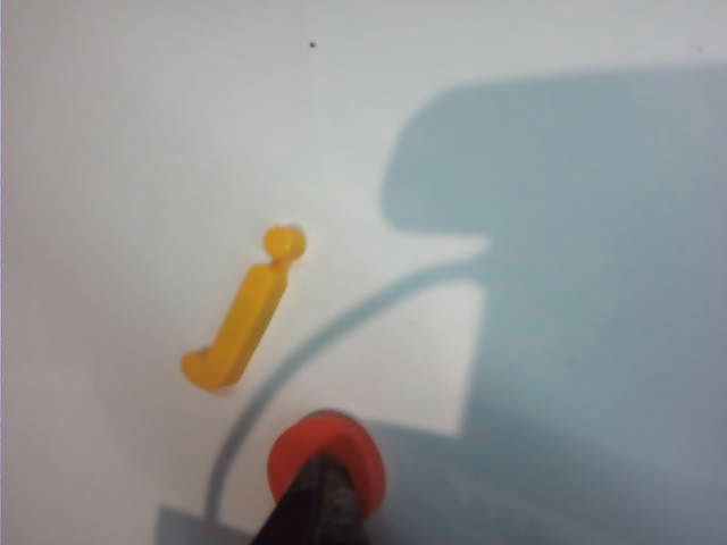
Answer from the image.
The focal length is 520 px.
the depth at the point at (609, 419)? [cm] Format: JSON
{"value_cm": 8.3}
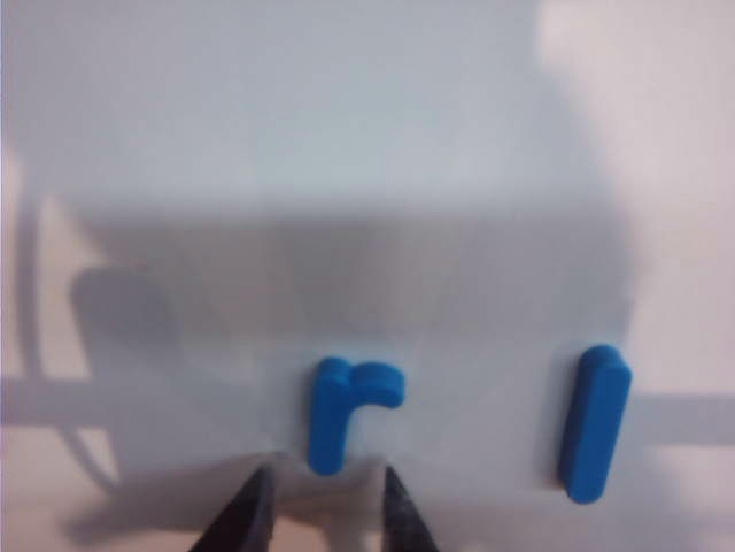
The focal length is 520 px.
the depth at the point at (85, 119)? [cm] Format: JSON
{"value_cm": 7.8}
